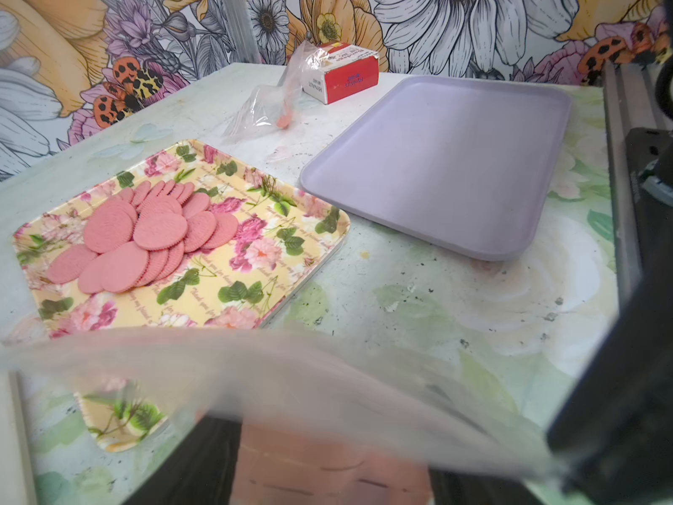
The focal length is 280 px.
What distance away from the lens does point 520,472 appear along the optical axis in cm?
7.4

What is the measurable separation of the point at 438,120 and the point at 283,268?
279 mm

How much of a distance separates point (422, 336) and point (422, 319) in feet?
0.039

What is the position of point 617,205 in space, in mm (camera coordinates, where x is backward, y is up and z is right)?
(-235, 37, 233)

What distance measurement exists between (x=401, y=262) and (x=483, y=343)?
0.078m

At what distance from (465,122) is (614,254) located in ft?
0.707

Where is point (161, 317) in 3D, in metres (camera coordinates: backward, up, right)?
(-0.217, -0.047, -0.134)

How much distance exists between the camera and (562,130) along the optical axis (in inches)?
12.20

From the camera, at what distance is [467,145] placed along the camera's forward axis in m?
0.320

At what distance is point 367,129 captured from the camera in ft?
1.210

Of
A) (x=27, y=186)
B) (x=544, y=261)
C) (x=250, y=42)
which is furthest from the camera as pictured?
(x=250, y=42)

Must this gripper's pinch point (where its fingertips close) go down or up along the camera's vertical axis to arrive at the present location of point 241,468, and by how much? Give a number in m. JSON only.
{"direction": "down", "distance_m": 0.023}

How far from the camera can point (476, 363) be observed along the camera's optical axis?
0.570 ft

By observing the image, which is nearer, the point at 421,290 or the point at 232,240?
the point at 421,290

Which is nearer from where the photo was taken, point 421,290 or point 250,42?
point 421,290

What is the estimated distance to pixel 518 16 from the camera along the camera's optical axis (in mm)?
441

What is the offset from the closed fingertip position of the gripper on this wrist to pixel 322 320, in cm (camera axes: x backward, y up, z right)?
(-10.8, 0.3, -1.0)

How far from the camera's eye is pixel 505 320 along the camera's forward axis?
0.617 ft

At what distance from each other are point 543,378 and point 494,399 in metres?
0.032

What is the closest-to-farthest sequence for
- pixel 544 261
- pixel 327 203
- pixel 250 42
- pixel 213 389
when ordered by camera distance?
pixel 213 389
pixel 544 261
pixel 327 203
pixel 250 42

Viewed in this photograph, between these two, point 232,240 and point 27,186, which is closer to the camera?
point 232,240

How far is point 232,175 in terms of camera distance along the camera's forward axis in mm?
339

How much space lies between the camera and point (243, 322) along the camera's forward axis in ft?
0.682

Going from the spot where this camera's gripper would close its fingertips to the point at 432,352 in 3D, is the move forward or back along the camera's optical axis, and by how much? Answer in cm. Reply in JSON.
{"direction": "forward", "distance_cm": 8.5}

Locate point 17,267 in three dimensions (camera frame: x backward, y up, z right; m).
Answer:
(-0.280, -0.014, -0.317)

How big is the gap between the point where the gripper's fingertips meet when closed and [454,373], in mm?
105

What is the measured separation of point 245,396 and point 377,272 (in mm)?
138
